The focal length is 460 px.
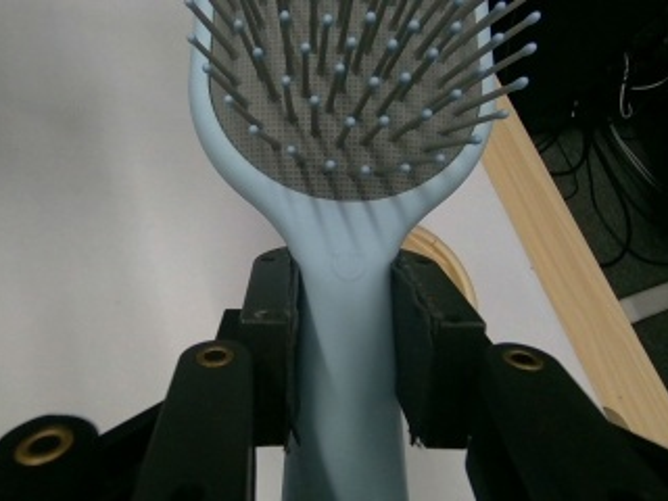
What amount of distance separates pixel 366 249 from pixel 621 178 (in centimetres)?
174.1

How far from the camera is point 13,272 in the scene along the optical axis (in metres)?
0.273

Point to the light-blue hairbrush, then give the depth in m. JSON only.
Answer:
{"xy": [345, 134], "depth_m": 0.096}

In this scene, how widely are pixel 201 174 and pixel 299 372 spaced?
0.280m

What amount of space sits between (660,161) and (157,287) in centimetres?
171.8

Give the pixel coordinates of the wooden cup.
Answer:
(439, 255)

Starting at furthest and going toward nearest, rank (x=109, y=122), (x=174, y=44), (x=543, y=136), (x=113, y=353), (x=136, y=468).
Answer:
(x=543, y=136), (x=174, y=44), (x=109, y=122), (x=113, y=353), (x=136, y=468)

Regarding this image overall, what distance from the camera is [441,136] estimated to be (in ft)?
0.335

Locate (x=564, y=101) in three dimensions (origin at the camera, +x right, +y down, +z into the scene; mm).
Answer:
(700, -456, 1440)

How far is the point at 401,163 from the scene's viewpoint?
10.0cm

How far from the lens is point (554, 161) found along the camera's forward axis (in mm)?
1497

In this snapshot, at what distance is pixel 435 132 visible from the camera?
0.333 feet

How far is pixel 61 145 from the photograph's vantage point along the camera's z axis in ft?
1.026

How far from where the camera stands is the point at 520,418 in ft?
0.188

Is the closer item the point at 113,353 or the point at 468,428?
the point at 468,428

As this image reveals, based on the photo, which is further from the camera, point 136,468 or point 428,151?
point 428,151

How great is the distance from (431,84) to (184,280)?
247 millimetres

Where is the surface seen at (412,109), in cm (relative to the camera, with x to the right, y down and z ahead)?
(1.7, -3.1, 10.0)

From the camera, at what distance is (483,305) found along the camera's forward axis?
37.4 centimetres
